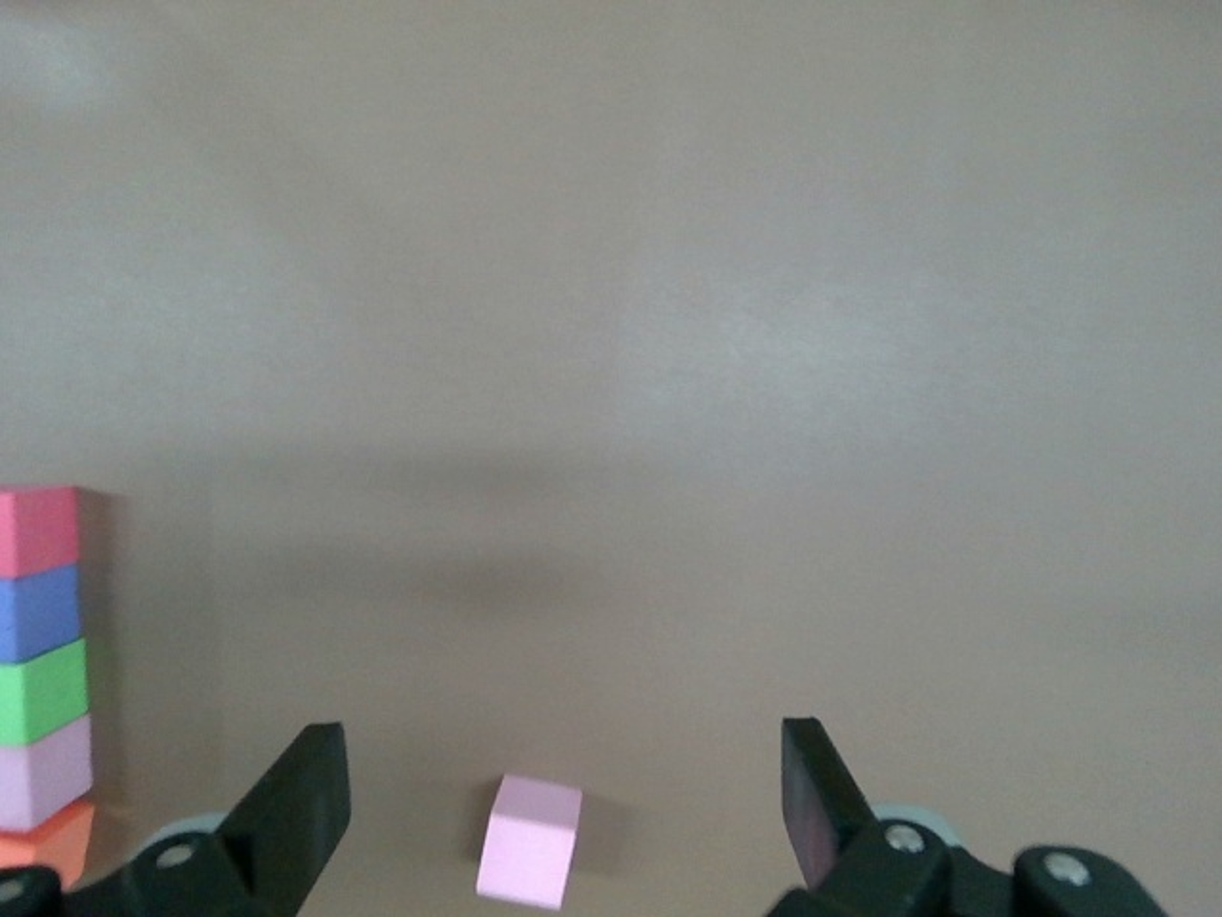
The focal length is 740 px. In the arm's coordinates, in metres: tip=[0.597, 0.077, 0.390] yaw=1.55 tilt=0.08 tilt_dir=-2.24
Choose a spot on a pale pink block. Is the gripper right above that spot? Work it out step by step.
Pale pink block: at (531, 826)
Going straight down, the gripper lands at: (628, 503)
Gap right in the picture ≈ -0.068 m
Gap up in the picture ≈ -0.222 m
Picture right, in the arm's axes = (cos(yaw), sin(yaw)) = (cos(1.55), sin(1.55)) = (0.021, 1.000)
Picture up, in the arm's axes = (-sin(yaw), cos(yaw)) = (-1.000, 0.021)
Move = gap right × picture right + gap up × picture up = -0.068 × (0.021, 1.000) + (-0.222) × (-1.000, 0.021) = (0.221, -0.073) m
Goal = tip + move = (0.597, 0.077) + (0.221, -0.073) = (0.818, 0.004) m
Length of the move = √(0.221² + (-0.073)²) = 0.233 m
Lined up (within 0.02 m)? 0.233 ≥ 0.02, so no
